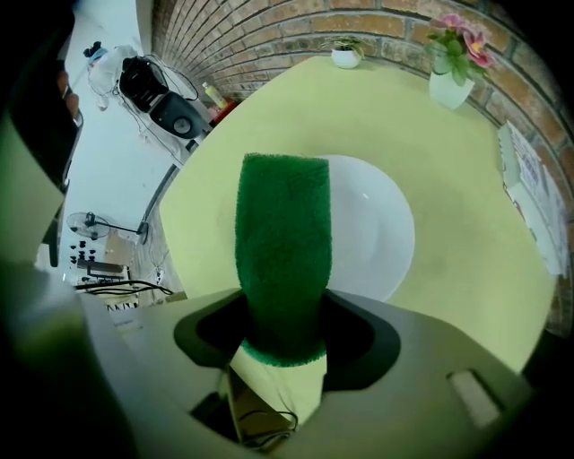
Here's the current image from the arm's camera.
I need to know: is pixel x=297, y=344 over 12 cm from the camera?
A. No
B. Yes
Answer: A
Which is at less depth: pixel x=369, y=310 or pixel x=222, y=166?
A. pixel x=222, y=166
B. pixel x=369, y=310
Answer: B
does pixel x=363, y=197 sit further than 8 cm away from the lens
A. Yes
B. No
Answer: A
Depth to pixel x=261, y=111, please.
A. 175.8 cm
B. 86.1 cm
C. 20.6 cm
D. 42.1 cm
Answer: C
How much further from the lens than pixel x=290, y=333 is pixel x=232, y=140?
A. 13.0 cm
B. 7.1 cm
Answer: A
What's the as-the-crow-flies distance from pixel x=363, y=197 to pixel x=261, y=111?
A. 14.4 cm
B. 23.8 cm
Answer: B
